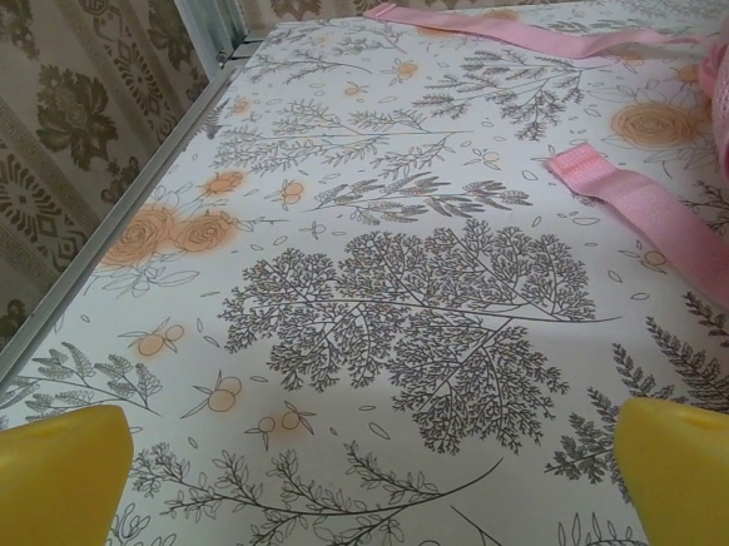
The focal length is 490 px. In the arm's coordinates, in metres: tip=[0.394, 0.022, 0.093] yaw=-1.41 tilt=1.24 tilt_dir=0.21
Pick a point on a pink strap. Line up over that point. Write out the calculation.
Pink strap: pixel (510, 31)
Spot straight below the gripper: (410, 535)
Error right in the image ≈ 0.094 m
Error up in the image ≈ 0.306 m
Image right, in the arm's axes = (cos(yaw), sin(yaw)) = (cos(-1.41), sin(-1.41)) = (0.160, -0.987)
Image up, in the arm's axes = (-sin(yaw), cos(yaw)) = (0.987, 0.160)
Move = error right · image right + error up · image up = 0.094 · (0.160, -0.987) + 0.306 · (0.987, 0.160) = (0.317, -0.044) m
Target = tip + move = (0.394, 0.022) + (0.317, -0.044) = (0.711, -0.022) m
Length of the move = √(0.317² + (-0.044)²) = 0.320 m
Lined up already (within 0.02 m)? 0.320 ≥ 0.02, so no
